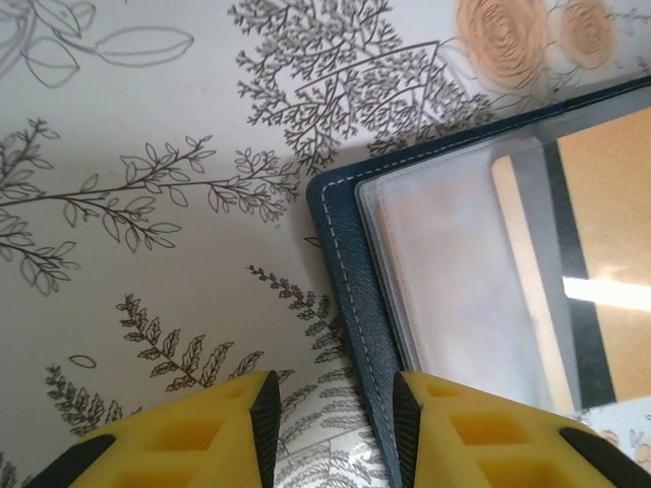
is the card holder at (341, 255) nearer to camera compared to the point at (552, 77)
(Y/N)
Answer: Y
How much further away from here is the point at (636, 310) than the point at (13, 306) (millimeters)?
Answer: 38
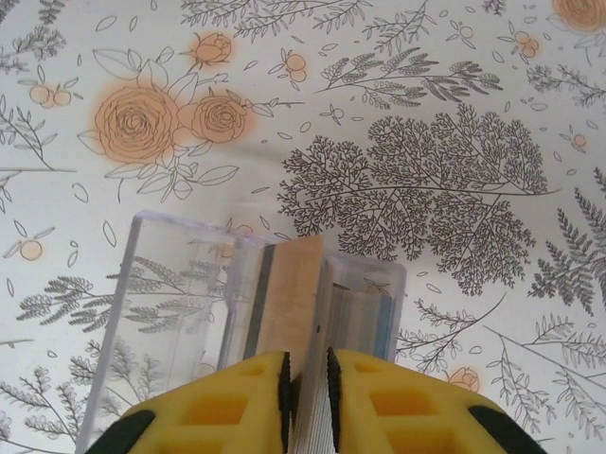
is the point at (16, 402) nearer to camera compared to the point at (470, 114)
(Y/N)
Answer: Y
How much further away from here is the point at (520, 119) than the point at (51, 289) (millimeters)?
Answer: 48
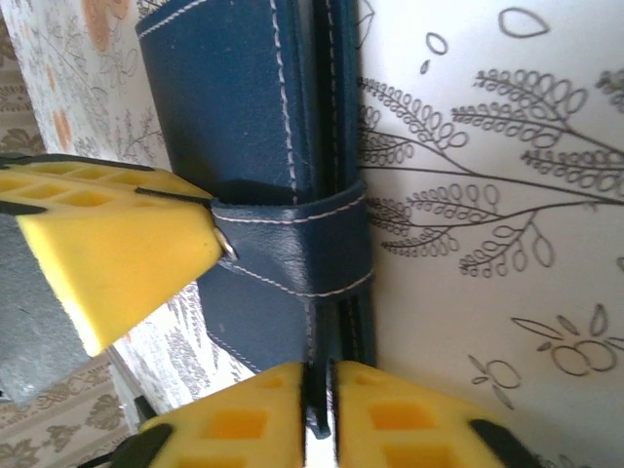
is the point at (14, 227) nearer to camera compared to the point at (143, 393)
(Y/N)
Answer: Y
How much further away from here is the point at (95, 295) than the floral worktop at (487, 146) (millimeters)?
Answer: 23
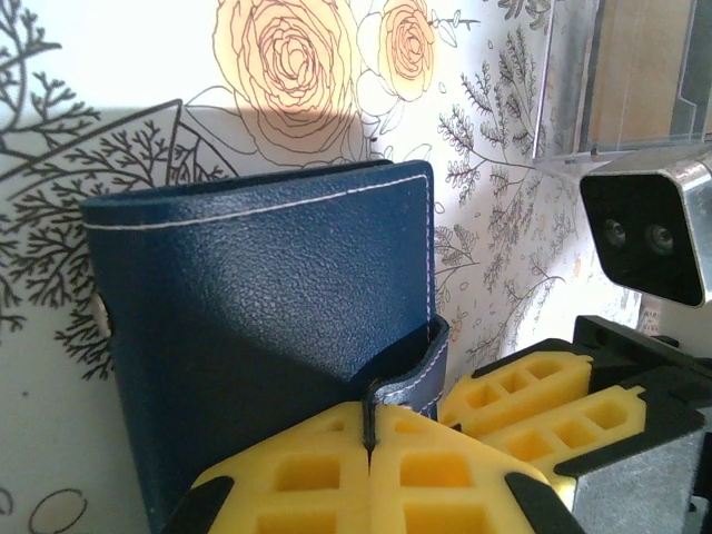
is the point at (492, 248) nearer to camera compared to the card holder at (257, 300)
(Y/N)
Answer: N
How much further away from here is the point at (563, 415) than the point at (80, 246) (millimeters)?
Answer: 55
